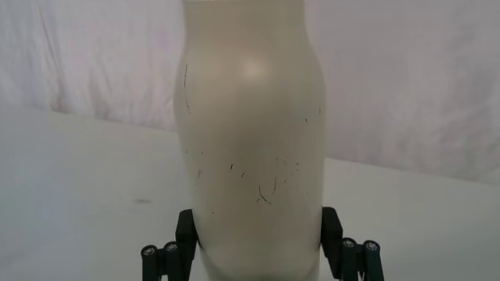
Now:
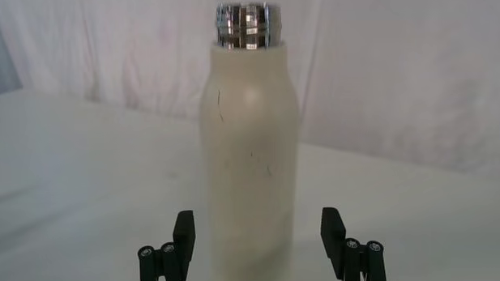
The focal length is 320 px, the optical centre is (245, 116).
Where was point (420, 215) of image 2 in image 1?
[436, 239]
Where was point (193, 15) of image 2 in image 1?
[164, 12]
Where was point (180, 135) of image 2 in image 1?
[153, 149]
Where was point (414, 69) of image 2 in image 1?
[416, 65]
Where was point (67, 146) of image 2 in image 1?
[20, 168]
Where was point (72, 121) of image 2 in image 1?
[31, 136]
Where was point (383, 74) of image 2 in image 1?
[381, 72]
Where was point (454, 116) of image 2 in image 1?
[461, 117]
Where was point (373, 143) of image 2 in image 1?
[371, 149]
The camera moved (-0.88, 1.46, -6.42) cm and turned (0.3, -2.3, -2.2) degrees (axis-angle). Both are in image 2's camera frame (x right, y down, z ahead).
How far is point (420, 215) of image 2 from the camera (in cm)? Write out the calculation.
Match in image 1: (436, 239)
Lens distortion: small
Without the rotation = (436, 239) rotated by (-0.3, 2.3, 2.2) degrees = (449, 252)
Parallax in y = 252 - 215 = 37 px
Pixels from centre = 252 - 116 = 136 px
Depth = (focal length · move down - pixels from centre · move ahead) / parallax = (320 · 1.46 - 136 · (-6.42)) / 37 = (467.2 - (-873.12)) / 37 = 1340.32 / 37 = 36.2 cm
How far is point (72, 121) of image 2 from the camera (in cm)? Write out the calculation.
Match in image 1: (31, 136)
Lens distortion: small
Without the rotation = (31, 136) rotated by (-0.3, 2.3, 2.2) degrees = (48, 129)
Parallax in x = 48 - 72 = -24 px
Pixels from centre = 48 - 245 = -197 px
Depth = (focal length · move right - pixels from centre · move ahead) / parallax = (320 · (-0.88) - (-197) · (-6.42)) / (-24) = (-281.6 - 1264.74) / (-24) = -1546.34 / (-24) = 64.4 cm
